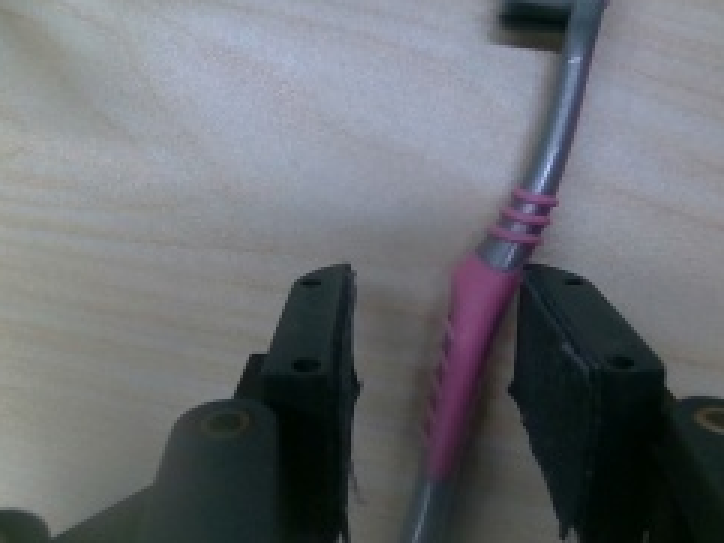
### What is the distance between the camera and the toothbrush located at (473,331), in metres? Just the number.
0.097

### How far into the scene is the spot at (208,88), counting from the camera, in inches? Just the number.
4.8

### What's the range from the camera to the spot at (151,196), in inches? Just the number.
4.9

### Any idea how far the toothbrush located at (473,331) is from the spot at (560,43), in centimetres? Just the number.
5.7

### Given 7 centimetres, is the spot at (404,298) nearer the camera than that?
No.

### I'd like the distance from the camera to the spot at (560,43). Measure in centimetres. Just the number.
11.6

